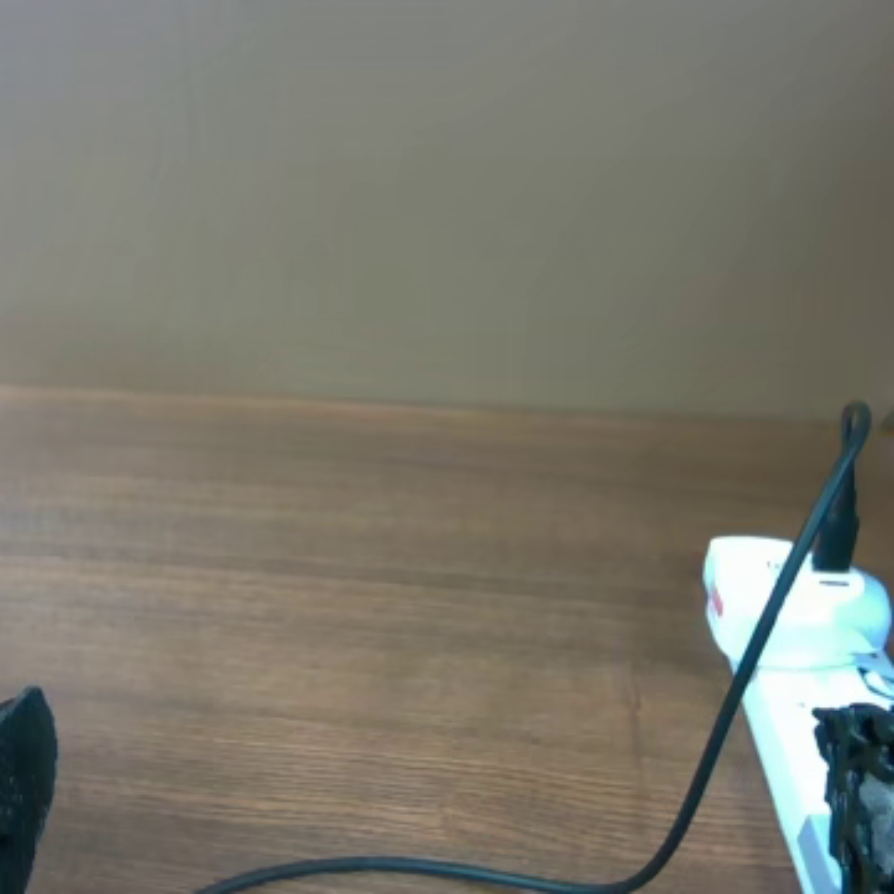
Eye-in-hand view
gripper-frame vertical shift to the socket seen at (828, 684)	0.150 m down
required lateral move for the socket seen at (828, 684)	right
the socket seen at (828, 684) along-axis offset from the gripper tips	0.182 m
